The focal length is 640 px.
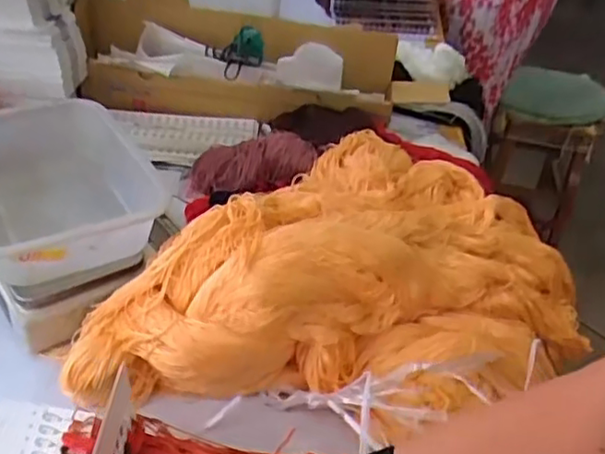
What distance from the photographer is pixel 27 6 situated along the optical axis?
87.7cm

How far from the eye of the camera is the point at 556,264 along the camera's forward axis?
73.9 centimetres

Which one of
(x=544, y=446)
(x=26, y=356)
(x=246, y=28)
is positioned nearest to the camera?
(x=544, y=446)

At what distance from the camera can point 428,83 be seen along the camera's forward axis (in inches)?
48.49

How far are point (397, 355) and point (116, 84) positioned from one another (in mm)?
689

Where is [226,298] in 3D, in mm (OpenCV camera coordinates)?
(-67, 63, 561)

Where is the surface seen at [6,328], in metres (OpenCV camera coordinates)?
(-0.323, 0.110, 0.687)

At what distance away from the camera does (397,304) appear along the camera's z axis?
622 mm

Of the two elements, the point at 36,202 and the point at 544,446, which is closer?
the point at 544,446

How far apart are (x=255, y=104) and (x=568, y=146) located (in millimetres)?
1245

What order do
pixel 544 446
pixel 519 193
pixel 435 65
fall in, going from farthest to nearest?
pixel 519 193 > pixel 435 65 > pixel 544 446

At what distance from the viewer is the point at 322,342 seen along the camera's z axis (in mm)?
593

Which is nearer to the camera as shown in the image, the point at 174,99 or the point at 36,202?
the point at 36,202

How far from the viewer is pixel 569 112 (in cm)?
210.6

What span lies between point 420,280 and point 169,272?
243 millimetres

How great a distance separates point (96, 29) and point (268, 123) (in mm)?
358

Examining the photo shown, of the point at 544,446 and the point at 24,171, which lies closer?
the point at 544,446

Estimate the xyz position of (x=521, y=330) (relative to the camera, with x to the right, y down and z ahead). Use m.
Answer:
(0.230, 0.109, 0.674)

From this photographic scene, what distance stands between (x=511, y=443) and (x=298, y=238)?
0.290 metres

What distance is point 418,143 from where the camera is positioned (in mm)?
1018

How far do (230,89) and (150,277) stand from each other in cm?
49.0

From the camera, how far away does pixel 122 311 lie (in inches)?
24.11

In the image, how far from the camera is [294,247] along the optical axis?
577 mm
